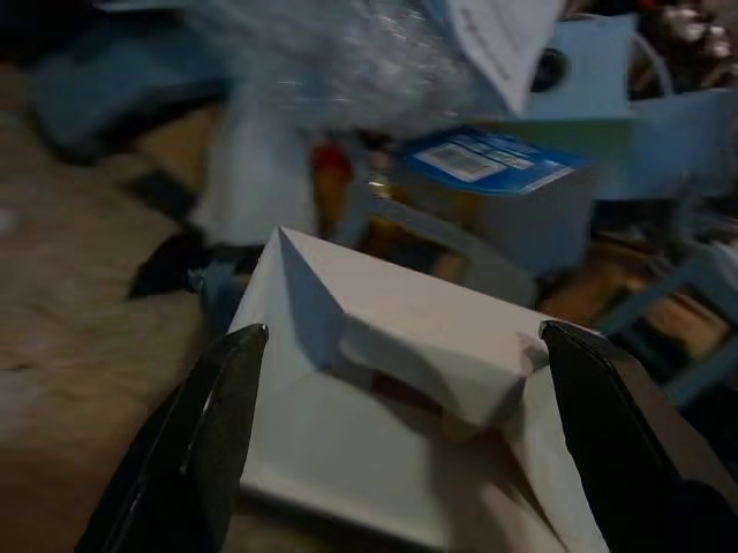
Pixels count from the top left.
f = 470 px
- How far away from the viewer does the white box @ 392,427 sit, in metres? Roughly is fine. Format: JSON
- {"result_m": 0.12}
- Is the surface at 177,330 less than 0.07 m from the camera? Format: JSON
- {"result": false}
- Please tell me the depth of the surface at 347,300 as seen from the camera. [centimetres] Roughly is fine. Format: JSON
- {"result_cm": 11}
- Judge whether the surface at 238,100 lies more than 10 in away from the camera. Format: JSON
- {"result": false}
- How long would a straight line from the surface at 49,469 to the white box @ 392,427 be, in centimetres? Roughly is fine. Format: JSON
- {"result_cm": 10}
